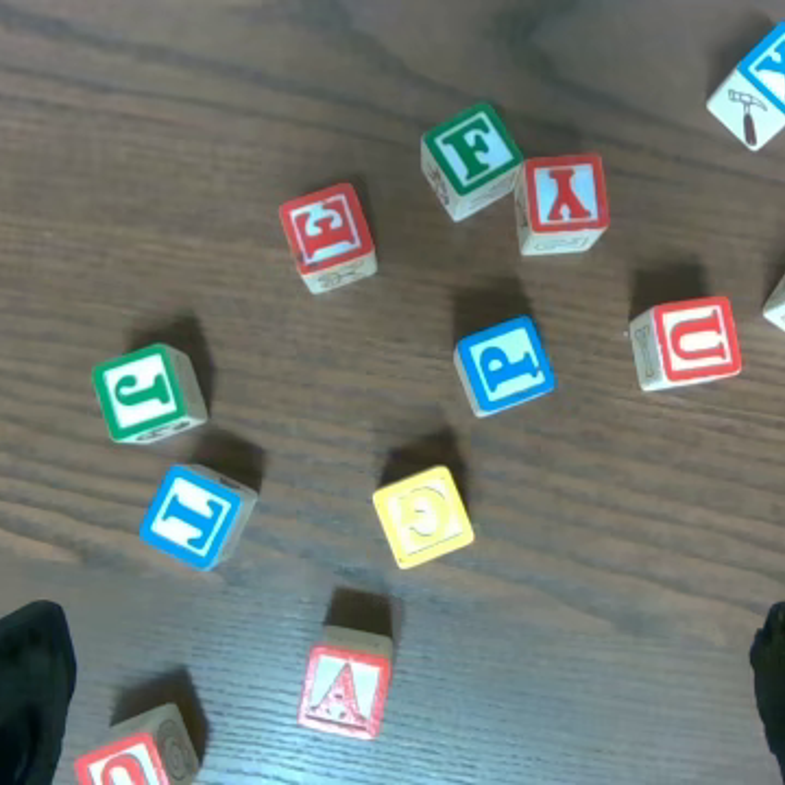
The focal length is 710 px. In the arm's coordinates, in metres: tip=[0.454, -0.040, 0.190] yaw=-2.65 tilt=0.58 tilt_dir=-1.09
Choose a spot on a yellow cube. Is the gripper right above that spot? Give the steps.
Yellow cube: pixel (417, 502)
Spot straight below the gripper: (396, 539)
Gap right in the picture ≈ 0.007 m
Gap up in the picture ≈ 0.013 m
Picture right, in the arm's axes = (cos(yaw), sin(yaw)) = (cos(-2.65), sin(-2.65)) = (-0.882, -0.472)
Picture up, in the arm's axes = (-sin(yaw), cos(yaw)) = (0.472, -0.882)
Move = gap right × picture right + gap up × picture up = 0.007 × (-0.882, -0.472) + 0.013 × (0.472, -0.882) = (0.000, -0.015) m
New position = tip + move = (0.454, -0.040) + (0.000, -0.015) = (0.454, -0.055) m
Length of the move = √(0.000² + (-0.015)²) = 0.015 m
Lined up (within 0.02 m)? 0.015 < 0.02, so yes
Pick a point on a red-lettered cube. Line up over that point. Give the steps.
Red-lettered cube: pixel (321, 216)
Spot straight below the gripper: (396, 539)
Gap right in the picture ≈ -0.030 m
Gap up in the picture ≈ 0.122 m
Picture right, in the arm's axes = (cos(yaw), sin(yaw)) = (cos(-2.65), sin(-2.65)) = (-0.882, -0.472)
Picture up, in the arm's axes = (-sin(yaw), cos(yaw)) = (0.472, -0.882)
Move = gap right × picture right + gap up × picture up = -0.030 × (-0.882, -0.472) + 0.122 × (0.472, -0.882) = (0.084, -0.093) m
New position = tip + move = (0.454, -0.040) + (0.084, -0.093) = (0.538, -0.133) m
Length of the move = √(0.084² + (-0.093)²) = 0.125 m
Lined up already (within 0.02 m)? 0.125 ≥ 0.02, so no
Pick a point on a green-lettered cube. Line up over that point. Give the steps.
Green-lettered cube: pixel (147, 380)
Spot straight below the gripper: (396, 539)
Gap right in the picture ≈ -0.094 m
Gap up in the picture ≈ 0.057 m
Picture right, in the arm's axes = (cos(yaw), sin(yaw)) = (cos(-2.65), sin(-2.65)) = (-0.882, -0.472)
Picture up, in the arm's axes = (-sin(yaw), cos(yaw)) = (0.472, -0.882)
Move = gap right × picture right + gap up × picture up = -0.094 × (-0.882, -0.472) + 0.057 × (0.472, -0.882) = (0.110, -0.006) m
New position = tip + move = (0.454, -0.040) + (0.110, -0.006) = (0.564, -0.046) m
Length of the move = √(0.110² + (-0.006)²) = 0.110 m
Lined up already (within 0.02 m)? 0.110 ≥ 0.02, so no
